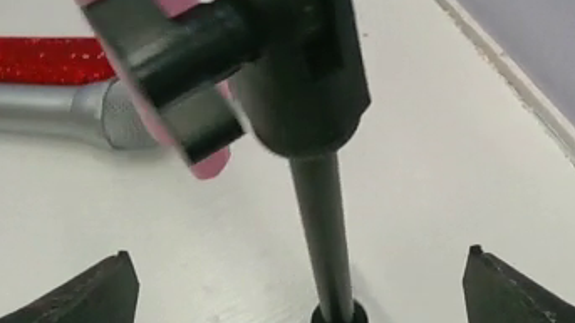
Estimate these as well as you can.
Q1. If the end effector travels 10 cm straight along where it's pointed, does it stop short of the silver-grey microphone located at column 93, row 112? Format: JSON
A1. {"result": true}

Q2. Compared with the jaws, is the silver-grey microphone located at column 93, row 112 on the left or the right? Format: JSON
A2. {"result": "left"}

